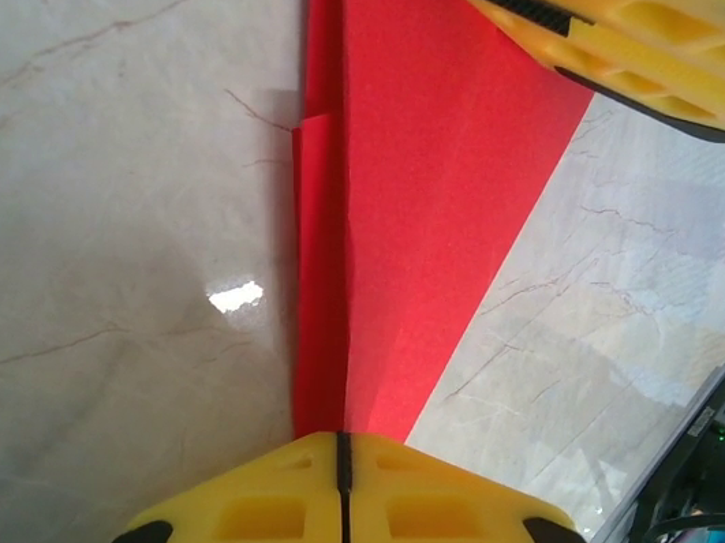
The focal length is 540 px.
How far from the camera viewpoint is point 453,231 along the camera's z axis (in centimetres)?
11.0

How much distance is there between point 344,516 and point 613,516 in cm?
29.8

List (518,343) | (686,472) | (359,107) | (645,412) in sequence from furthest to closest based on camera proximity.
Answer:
(686,472) > (645,412) > (518,343) > (359,107)

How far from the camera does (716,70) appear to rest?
0.251ft

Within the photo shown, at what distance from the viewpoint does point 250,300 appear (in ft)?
0.262

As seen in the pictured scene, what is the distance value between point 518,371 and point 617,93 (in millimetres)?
81

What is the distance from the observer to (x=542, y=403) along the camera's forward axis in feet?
0.580

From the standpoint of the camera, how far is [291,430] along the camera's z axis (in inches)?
3.72

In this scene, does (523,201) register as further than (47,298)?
Yes

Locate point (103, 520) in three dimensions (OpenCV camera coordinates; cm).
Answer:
(-3.6, 3.4, 7.2)

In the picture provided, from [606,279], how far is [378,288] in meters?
0.120

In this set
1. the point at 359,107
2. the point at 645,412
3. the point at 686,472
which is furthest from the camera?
the point at 686,472

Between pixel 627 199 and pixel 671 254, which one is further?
pixel 671 254

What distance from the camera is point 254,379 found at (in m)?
0.085

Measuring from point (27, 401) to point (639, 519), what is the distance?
0.383 metres

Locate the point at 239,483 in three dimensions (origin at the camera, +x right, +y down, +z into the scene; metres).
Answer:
(-0.016, 0.028, 0.071)

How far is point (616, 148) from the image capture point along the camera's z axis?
161 mm

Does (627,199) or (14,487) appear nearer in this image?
(14,487)

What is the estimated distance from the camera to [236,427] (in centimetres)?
8.5

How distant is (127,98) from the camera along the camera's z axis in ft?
0.193

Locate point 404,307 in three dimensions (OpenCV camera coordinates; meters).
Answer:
(0.008, 0.007, 0.106)

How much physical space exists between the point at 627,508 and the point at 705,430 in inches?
4.65
